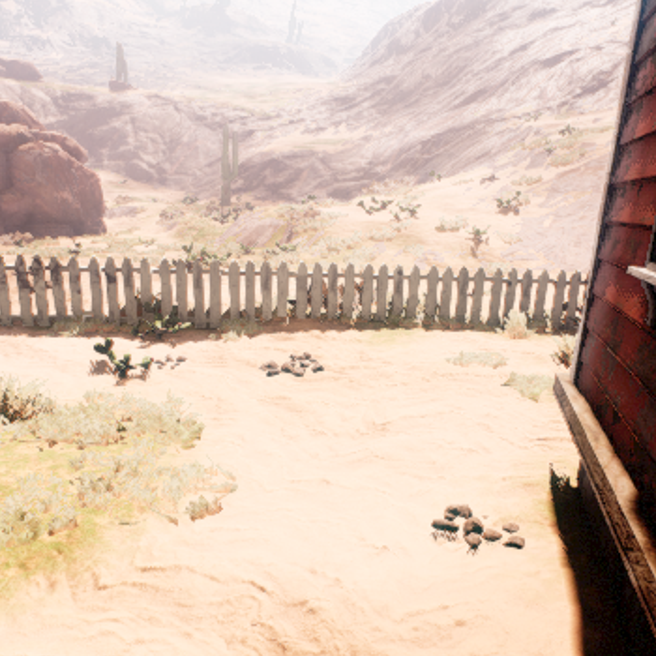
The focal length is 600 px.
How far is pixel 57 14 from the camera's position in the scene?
261ft

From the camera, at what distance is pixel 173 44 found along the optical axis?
82763 millimetres

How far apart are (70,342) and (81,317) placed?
932 mm

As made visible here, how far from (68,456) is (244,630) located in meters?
2.45

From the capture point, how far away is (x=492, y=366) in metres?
6.91

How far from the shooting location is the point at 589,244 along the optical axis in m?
15.9

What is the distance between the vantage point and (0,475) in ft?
14.0

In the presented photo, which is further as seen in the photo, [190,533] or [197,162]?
[197,162]

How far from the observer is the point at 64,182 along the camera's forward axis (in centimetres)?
2458

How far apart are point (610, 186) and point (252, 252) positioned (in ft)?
49.0

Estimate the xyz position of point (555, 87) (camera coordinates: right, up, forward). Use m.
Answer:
(13.09, 13.65, 35.71)

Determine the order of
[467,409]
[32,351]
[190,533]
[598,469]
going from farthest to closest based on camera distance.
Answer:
[32,351] > [467,409] > [190,533] > [598,469]

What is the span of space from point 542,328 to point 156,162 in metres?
48.1

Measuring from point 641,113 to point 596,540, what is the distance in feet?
7.62

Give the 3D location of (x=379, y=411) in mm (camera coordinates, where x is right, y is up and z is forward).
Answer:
(500, -826, 5759)

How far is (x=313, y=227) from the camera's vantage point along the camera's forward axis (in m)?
18.2

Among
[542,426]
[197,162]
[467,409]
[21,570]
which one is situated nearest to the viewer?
[21,570]

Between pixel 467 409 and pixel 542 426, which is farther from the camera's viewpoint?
pixel 467 409

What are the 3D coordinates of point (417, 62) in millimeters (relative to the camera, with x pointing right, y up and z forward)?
(7820, 22959, 54863)

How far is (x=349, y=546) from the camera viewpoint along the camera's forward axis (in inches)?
141

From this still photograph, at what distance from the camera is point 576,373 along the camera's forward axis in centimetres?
388

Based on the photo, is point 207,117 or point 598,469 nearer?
point 598,469

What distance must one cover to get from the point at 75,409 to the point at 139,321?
12.6 ft
